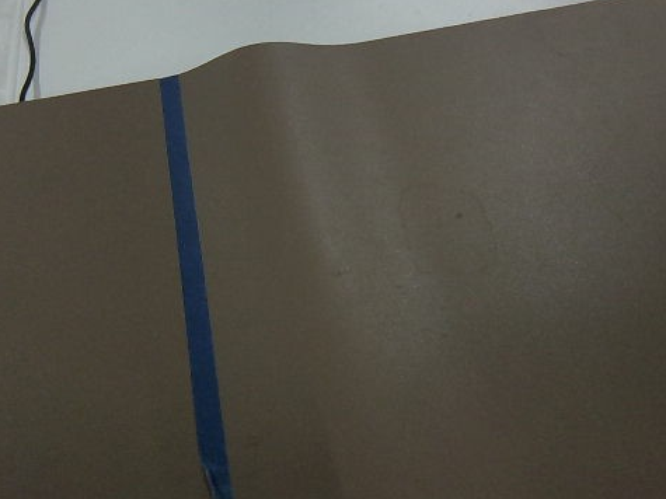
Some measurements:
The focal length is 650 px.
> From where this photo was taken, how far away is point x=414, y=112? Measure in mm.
322 millimetres from the camera.
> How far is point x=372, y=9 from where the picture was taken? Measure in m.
About 0.516 metres.
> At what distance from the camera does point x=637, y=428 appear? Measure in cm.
Estimated at 24.6 centimetres.
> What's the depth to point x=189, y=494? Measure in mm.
Around 240 millimetres.
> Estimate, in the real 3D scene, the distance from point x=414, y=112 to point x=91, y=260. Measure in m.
Straight line: 0.167 metres.
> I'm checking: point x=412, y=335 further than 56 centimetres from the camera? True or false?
false
